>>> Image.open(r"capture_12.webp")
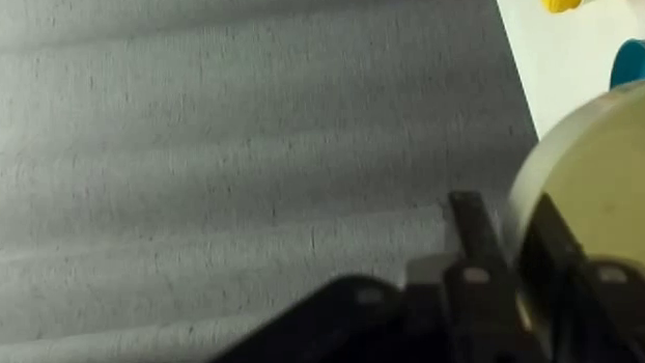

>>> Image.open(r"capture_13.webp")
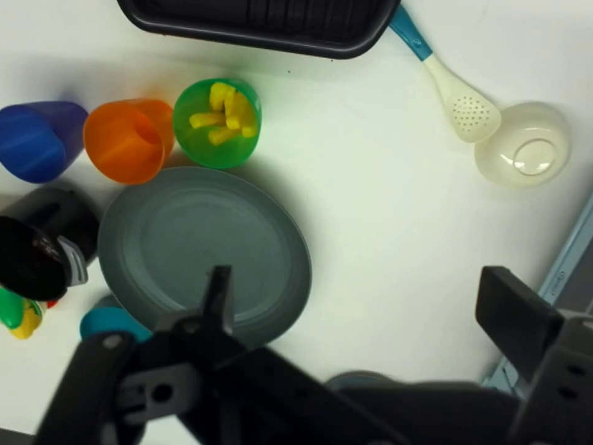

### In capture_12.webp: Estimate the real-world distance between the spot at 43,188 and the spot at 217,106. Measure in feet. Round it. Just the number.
1

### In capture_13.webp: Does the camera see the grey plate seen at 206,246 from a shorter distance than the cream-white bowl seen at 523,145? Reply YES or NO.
NO

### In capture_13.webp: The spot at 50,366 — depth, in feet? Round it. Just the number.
2

